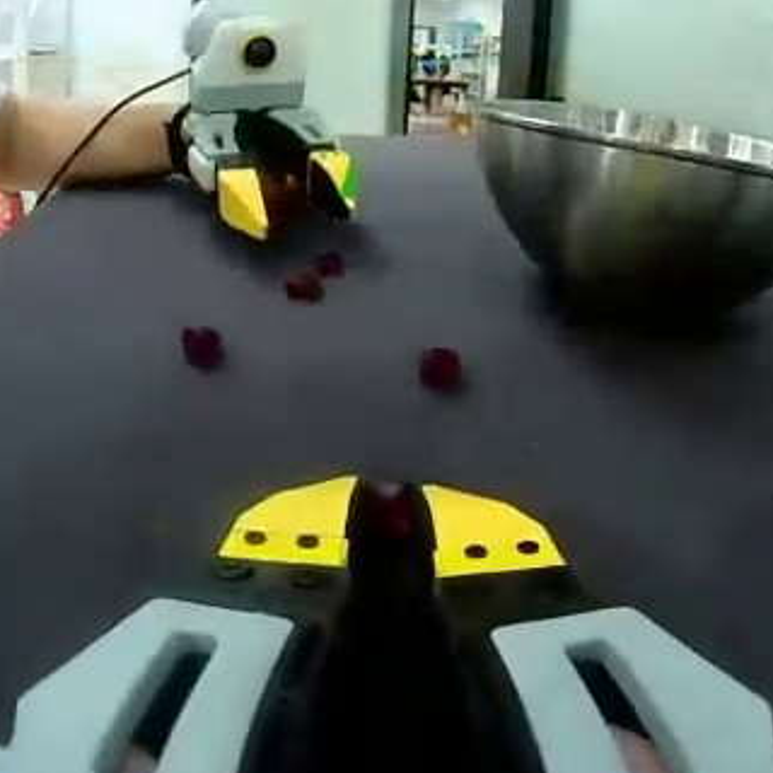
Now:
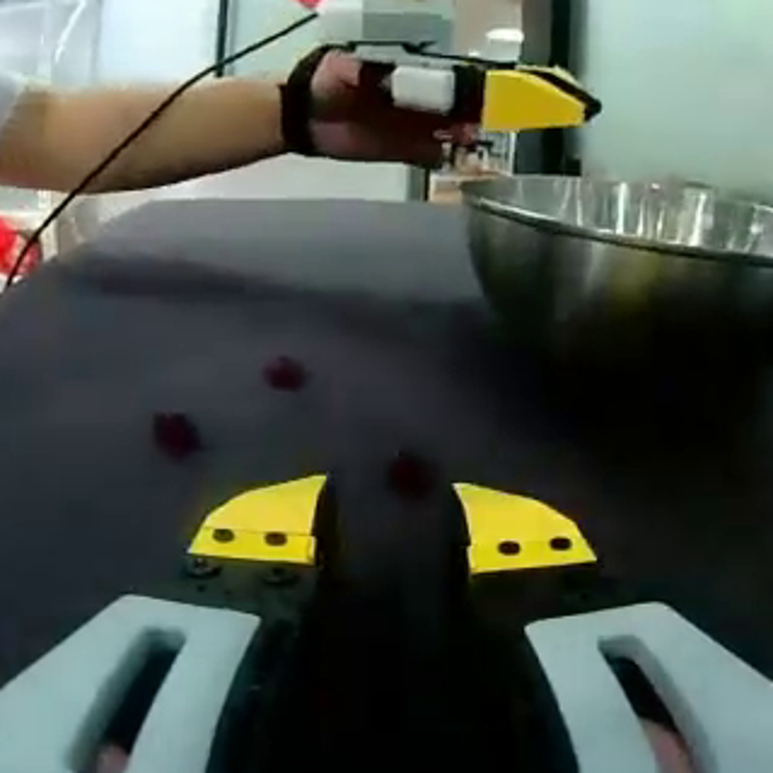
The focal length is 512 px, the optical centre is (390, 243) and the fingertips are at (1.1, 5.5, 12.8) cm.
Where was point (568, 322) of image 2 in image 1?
[582, 226]
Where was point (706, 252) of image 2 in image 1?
[710, 158]
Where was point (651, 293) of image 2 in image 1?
[659, 197]
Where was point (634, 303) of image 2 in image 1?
[643, 206]
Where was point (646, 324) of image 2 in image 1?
[655, 227]
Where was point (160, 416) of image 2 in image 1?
[189, 329]
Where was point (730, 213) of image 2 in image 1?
[725, 141]
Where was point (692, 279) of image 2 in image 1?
[696, 185]
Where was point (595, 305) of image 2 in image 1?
[607, 208]
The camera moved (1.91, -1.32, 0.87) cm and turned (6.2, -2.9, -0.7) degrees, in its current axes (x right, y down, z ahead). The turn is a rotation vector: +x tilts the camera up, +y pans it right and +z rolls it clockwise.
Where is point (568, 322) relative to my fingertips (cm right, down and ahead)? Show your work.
Match in image 1: (582, 226)
Lens distortion: small
With the camera's turn undone = (582, 226) rotated by (-6.2, 2.9, 0.7) degrees = (613, 284)
Disparity in x = 613 - 568 = 45 px
Pixels from centre = 613 - 390 = 223 px
Depth = (focal length × move right - pixels from centre × move ahead) / disparity = (512 × 1.91 - 223 × 0.87) / 45 = (977.92 - 194.01) / 45 = 783.91 / 45 = 17.4 cm
Right of the camera ≈ 6.4 cm
Down from the camera ≈ 2.8 cm
From the fingertips = (right, down, depth) - fingertips = (6.4, 2.8, 17.4) - (1.1, 5.5, 12.8) = (5.3, -2.7, 4.6) cm
Would closing now pinch that exact spot? no
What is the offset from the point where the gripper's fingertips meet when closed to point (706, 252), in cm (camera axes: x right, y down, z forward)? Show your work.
Match in image 1: (710, 158)
Lens distortion: too large to triangulate
Estimated depth ≈ 13.3 cm
Right of the camera ≈ 9.5 cm
Down from the camera ≈ 0.3 cm
From the fingertips = (right, down, depth) - fingertips = (9.5, 0.3, 13.3) - (1.1, 5.5, 12.8) = (8.4, -5.2, 0.5) cm
Would closing now pinch that exact spot? no
